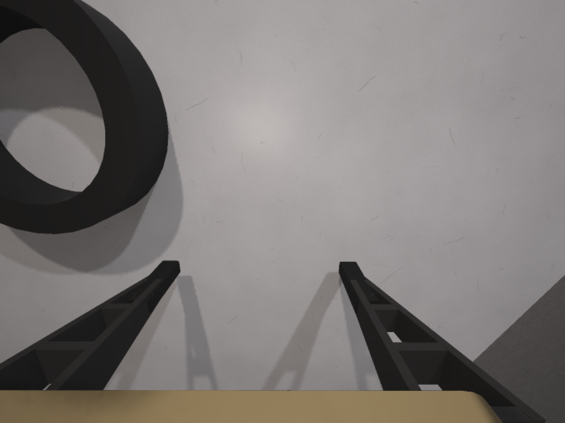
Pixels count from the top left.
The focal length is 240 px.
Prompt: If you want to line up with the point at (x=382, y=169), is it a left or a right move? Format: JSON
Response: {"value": "right"}

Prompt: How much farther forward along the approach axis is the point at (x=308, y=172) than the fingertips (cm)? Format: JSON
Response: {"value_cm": 0.7}

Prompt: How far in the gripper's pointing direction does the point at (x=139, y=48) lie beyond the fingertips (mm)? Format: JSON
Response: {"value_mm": 9}

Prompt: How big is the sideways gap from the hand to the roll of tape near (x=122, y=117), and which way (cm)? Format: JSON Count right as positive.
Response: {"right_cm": -5.2}

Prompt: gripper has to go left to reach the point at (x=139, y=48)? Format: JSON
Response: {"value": true}

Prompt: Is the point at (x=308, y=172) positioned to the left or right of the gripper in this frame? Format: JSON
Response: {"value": "right"}

